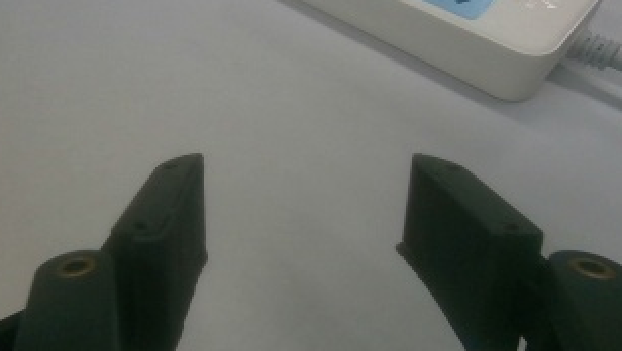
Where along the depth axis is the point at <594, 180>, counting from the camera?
About 18.3 centimeters from the camera.
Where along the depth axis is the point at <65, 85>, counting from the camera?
About 21.5 centimeters from the camera.
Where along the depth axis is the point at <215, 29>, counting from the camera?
About 23.5 centimeters from the camera.
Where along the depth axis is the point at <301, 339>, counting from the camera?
About 15.1 centimeters from the camera.
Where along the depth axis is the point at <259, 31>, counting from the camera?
About 23.3 centimeters from the camera.
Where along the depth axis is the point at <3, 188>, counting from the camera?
About 18.2 centimeters from the camera.
